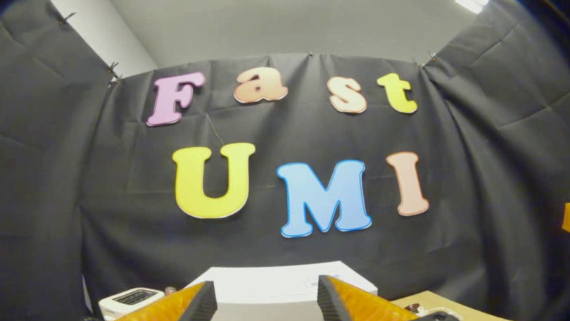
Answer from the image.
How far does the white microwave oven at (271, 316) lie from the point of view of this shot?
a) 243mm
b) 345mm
b
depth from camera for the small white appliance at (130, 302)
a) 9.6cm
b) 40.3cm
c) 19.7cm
b
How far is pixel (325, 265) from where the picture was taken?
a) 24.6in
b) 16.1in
a
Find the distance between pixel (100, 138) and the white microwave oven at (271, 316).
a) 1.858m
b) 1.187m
b
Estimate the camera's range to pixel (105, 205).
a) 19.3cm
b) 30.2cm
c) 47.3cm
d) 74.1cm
d
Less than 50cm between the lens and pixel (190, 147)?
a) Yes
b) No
b
